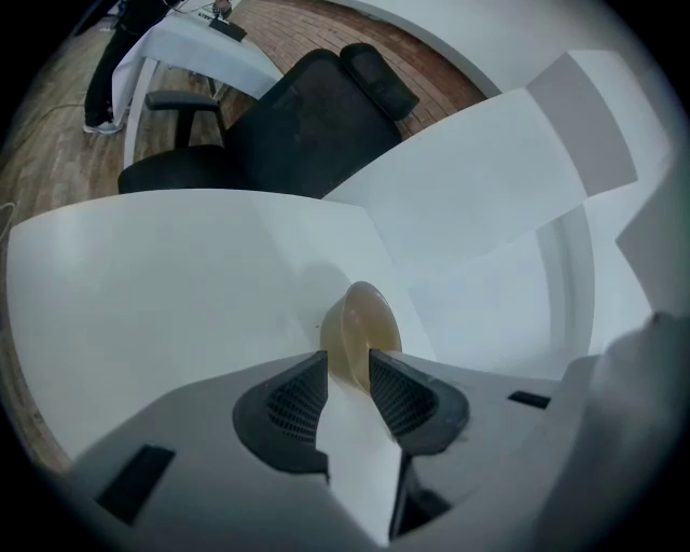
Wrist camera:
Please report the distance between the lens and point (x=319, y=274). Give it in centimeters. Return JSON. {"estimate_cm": 19.3}
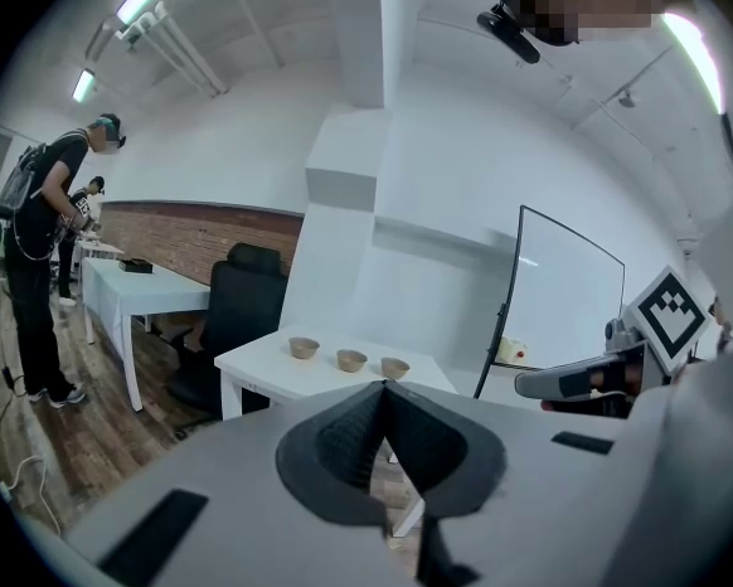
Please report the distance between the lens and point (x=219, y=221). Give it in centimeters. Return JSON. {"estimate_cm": 131.0}
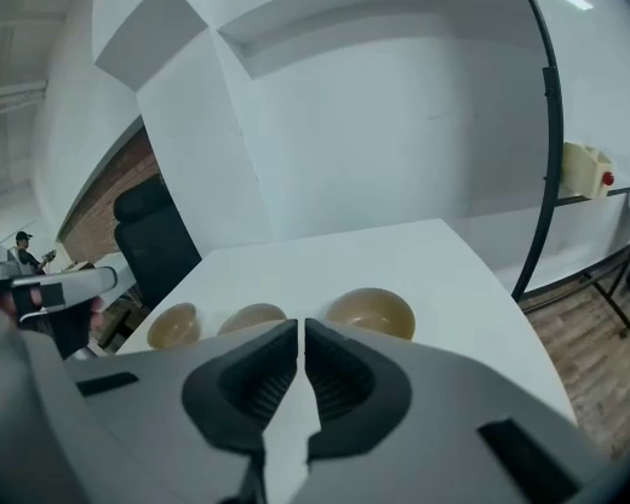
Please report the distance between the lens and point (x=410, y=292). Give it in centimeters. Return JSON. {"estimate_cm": 30.4}
